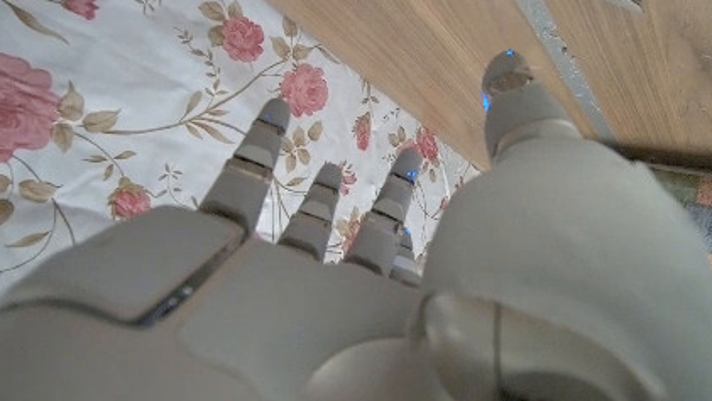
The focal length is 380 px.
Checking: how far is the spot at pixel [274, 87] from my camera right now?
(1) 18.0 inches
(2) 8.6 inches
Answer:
(1)
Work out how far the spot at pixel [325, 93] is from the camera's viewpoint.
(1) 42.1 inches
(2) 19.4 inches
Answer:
(2)
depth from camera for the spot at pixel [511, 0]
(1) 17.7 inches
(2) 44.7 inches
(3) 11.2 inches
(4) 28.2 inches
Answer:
(3)
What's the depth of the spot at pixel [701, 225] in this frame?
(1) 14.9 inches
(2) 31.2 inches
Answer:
(1)
